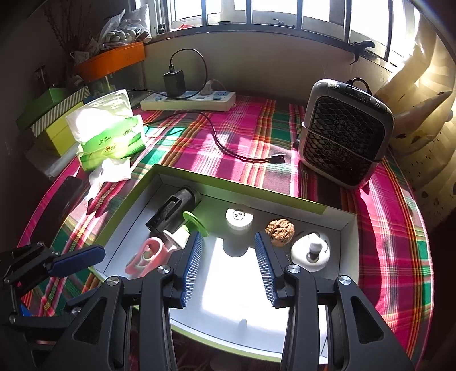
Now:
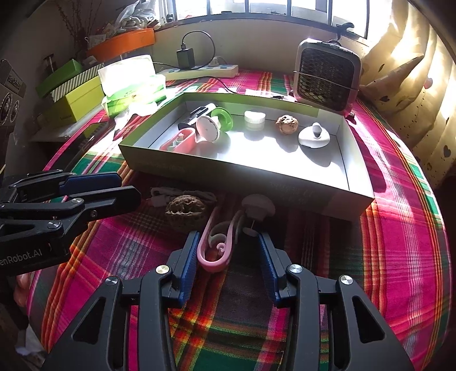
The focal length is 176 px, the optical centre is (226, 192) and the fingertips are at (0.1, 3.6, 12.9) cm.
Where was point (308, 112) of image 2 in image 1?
[311, 208]
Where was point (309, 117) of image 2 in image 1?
[311, 214]
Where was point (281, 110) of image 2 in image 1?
[276, 204]
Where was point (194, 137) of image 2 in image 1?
[163, 253]
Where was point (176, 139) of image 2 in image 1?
[143, 254]
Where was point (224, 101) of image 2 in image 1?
[205, 183]
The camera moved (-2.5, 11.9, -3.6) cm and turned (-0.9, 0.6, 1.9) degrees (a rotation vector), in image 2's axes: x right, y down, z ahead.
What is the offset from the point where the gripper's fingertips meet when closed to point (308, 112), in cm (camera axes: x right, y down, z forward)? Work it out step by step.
Same point in image 1: (311, 208)
Lens distortion: too large to triangulate
Estimated depth ≈ 20.3 cm
Right of the camera ≈ 11.2 cm
Down from the camera ≈ -10.9 cm
Offset = (right, down, depth) - fingertips = (11.2, -10.9, 20.3) - (0.1, 3.6, 12.9) = (11.1, -14.5, 7.4) cm
Would closing now pinch that exact spot? no
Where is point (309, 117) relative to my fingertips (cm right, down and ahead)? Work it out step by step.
Same point in image 1: (311, 214)
Lens distortion: too large to triangulate
Estimated depth ≈ 20.8 cm
Right of the camera ≈ 11.5 cm
Down from the camera ≈ -10.3 cm
Offset = (right, down, depth) - fingertips = (11.5, -10.3, 20.8) - (0.1, 3.6, 12.9) = (11.4, -13.9, 7.9) cm
Would closing now pinch that exact spot? no
